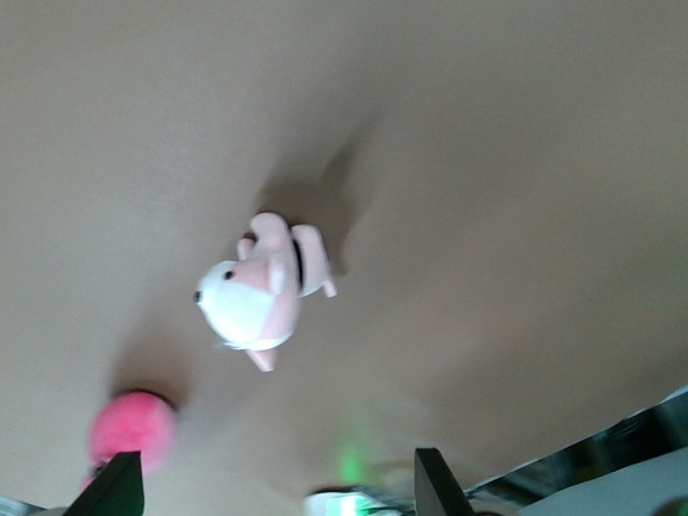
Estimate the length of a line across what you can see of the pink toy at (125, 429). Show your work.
Real size ≈ 15.2 cm
Endpoints: (91, 425), (174, 437)
Apparent size = √((174 − 91)² + (437 − 425)²) = 84 px
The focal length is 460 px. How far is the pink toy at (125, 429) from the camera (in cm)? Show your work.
Depth = focal length × real size / apparent size = 460 × 15.2 / 84 = 83.2 cm
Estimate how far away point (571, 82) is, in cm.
45.1
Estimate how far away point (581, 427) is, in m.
0.821
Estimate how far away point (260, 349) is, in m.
0.524
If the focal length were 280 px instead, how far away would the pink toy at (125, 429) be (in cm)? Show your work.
Depth = focal length × real size / apparent size = 280 × 15.2 / 84 = 50.7 cm
